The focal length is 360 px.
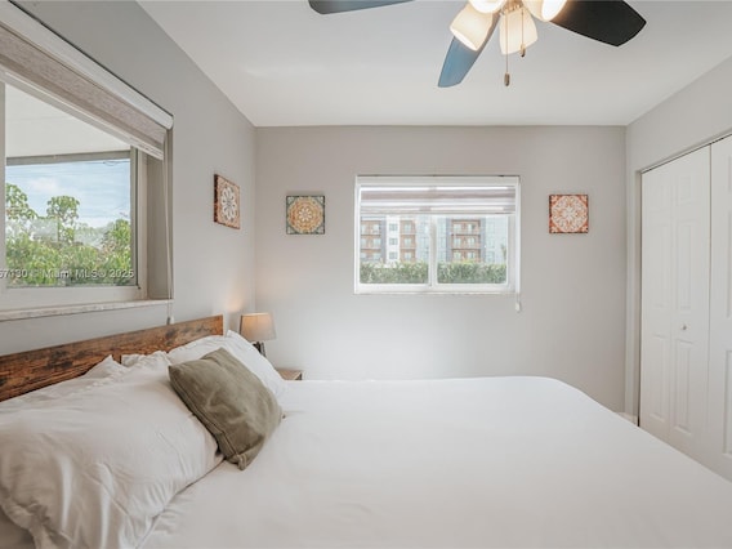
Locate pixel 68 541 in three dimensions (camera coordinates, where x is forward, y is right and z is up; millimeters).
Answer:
(753, -592, -535)

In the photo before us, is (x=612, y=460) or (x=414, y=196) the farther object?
(x=414, y=196)

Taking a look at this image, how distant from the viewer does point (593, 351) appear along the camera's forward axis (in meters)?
2.95

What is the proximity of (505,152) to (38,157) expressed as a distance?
2.93m

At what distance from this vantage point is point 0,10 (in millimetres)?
1112

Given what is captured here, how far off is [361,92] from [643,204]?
7.86ft

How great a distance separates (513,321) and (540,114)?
1.66 metres

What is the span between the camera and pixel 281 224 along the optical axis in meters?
3.11

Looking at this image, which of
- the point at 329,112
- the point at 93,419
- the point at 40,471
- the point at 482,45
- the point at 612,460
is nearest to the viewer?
the point at 40,471

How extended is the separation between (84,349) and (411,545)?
127 centimetres

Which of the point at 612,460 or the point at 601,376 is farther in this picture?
the point at 601,376

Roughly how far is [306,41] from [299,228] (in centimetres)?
144

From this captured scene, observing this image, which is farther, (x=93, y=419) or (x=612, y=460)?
(x=612, y=460)

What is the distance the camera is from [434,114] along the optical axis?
9.08 feet

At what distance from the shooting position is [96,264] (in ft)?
5.19

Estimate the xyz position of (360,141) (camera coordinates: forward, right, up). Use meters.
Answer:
(3.04, -0.04, 1.12)

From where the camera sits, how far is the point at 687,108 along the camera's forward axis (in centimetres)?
230

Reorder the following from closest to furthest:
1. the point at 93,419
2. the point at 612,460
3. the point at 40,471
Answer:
the point at 40,471, the point at 93,419, the point at 612,460

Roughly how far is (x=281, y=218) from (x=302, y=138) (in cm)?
69

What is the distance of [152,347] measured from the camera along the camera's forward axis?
66.0 inches

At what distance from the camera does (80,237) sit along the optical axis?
1503 mm

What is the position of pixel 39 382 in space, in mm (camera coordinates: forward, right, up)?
(1180, -1018, -336)

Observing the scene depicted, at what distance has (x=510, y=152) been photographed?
2.99 meters
